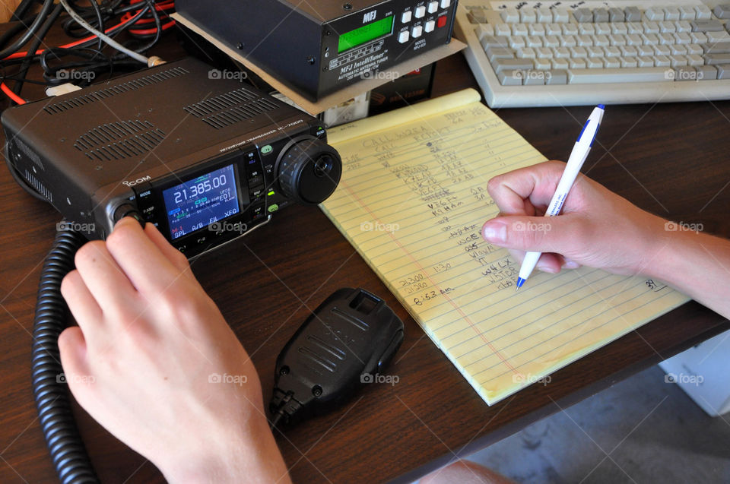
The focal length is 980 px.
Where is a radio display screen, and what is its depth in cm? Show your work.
Pixel: (201, 201)
Opposite edges: (168, 221), (235, 181)
Size in pixels = √((235 - 168)² + (221 - 181)²) = 78 px
Actual size ≈ 5.7 cm
Depth = focal length · actual size / size in pixels = 980 · 5.7 / 78 = 71.6 cm
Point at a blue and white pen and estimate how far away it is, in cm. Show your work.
Pixel: (566, 181)
Opposite edges: (517, 288), (601, 104)
Size in pixels = √((601 - 517)² + (288 - 104)²) = 202 px
Actual size ≈ 15.7 cm
Depth = focal length · actual size / size in pixels = 980 · 15.7 / 202 = 76.2 cm
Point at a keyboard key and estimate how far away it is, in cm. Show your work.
Pixel: (616, 75)
Opposite edges: (568, 77), (669, 79)
Size in pixels = √((669 - 568)² + (79 - 77)²) = 101 px
Actual size ≈ 9.9 cm
Depth = focal length · actual size / size in pixels = 980 · 9.9 / 101 = 96.1 cm
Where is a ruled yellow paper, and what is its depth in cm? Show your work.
Pixel: (452, 260)
Opposite edges: (351, 123), (579, 357)
Size in pixels = √((579 - 351)² + (357 - 123)²) = 327 px
Actual size ≈ 26.2 cm
Depth = focal length · actual size / size in pixels = 980 · 26.2 / 327 = 78.5 cm
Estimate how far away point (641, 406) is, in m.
1.201
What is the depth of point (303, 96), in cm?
80.3
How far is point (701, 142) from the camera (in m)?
0.932
